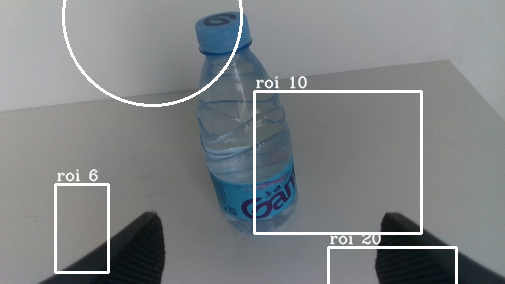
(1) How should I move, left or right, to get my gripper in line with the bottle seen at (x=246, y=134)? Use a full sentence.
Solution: To grasp the bottle seen at (x=246, y=134), the jaws have to slide left.
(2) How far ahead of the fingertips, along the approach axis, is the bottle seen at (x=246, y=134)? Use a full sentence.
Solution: Along the tool axis, the bottle seen at (x=246, y=134) sits beyond the tool tip by 12.8 centimetres.
